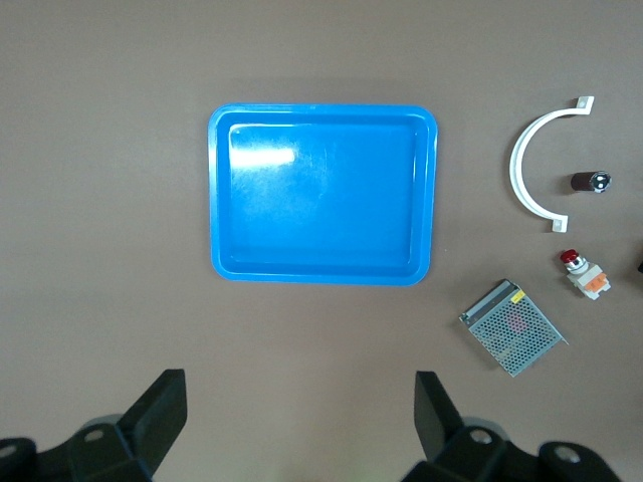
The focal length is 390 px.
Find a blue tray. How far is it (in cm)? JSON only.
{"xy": [323, 188], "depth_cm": 60.1}
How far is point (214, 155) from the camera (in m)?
0.570
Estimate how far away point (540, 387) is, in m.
0.641
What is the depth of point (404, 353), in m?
0.639
